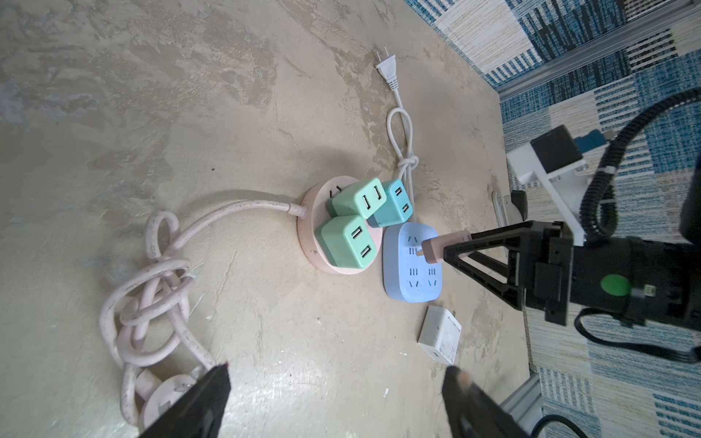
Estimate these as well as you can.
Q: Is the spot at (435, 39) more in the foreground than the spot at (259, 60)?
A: nope
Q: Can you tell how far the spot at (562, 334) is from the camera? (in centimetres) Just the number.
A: 60
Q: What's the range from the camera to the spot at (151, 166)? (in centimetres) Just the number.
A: 19
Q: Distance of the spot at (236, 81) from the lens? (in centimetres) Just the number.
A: 24
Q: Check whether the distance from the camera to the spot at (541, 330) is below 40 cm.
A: nope
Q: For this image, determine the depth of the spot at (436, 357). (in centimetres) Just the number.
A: 36
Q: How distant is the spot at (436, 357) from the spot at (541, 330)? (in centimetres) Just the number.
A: 48
